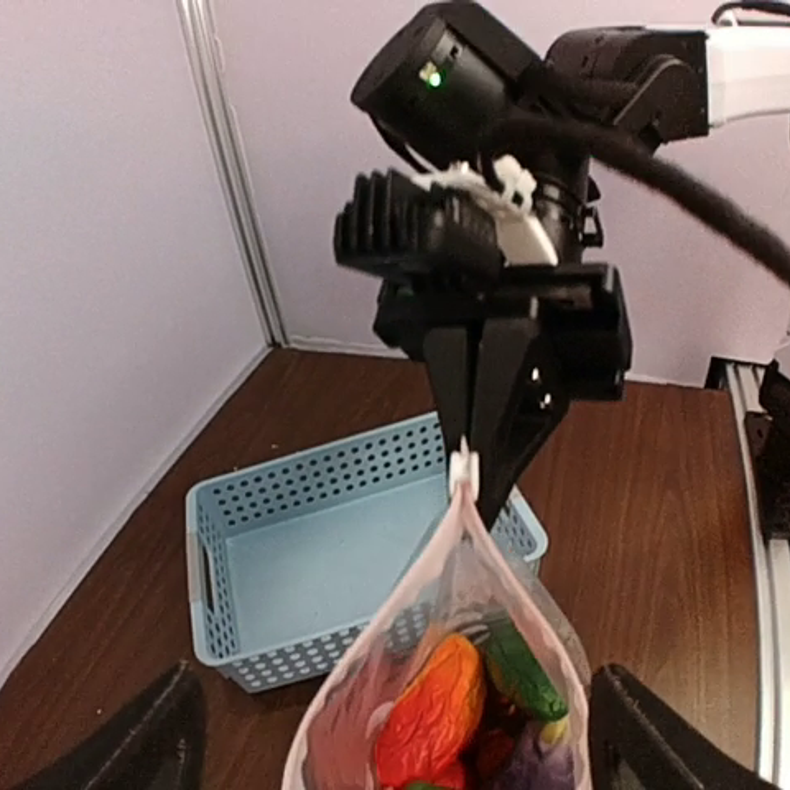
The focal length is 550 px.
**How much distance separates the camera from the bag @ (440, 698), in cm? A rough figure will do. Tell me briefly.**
Depth: 29 centimeters.

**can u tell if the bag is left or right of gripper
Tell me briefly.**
I'd say right.

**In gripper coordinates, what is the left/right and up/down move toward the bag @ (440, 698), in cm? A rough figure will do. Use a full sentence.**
The gripper should go 3 centimeters to the right and 18 centimeters down.

